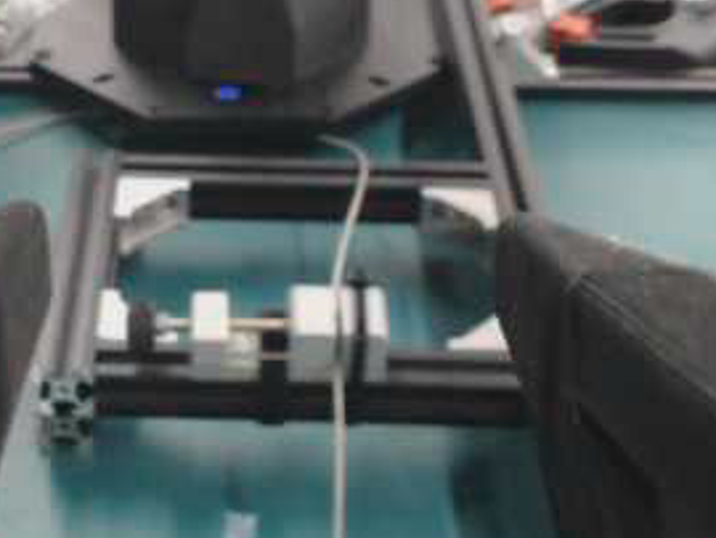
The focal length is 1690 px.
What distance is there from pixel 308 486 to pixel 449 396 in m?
0.06

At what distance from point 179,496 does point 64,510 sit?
3.9 cm

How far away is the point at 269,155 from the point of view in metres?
0.77

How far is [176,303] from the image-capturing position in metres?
0.66

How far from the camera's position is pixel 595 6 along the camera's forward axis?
0.89 m

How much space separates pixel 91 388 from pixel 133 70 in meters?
0.26

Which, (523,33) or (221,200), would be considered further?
(523,33)

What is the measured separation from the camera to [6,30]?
83.1cm

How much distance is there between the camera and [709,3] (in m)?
0.90

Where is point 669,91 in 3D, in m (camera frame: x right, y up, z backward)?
(0.152, 0.087, -0.838)

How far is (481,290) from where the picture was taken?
26.83 inches

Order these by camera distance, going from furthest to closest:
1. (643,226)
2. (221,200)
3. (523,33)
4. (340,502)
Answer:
1. (523,33)
2. (643,226)
3. (221,200)
4. (340,502)

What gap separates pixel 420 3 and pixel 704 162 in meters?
0.17

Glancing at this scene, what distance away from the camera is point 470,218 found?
2.214 ft

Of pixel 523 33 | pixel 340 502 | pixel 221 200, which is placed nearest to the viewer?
pixel 340 502

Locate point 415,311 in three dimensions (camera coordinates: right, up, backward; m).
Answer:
(0.022, -0.017, -0.666)

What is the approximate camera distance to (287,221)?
2.286ft

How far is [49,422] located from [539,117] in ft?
1.09

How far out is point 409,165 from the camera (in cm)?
70.2

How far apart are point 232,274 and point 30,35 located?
228 millimetres

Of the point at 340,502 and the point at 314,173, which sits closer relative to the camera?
the point at 340,502

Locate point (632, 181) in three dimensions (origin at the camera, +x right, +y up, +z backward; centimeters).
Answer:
(12.3, 4.0, -77.0)

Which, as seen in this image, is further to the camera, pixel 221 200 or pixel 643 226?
pixel 643 226
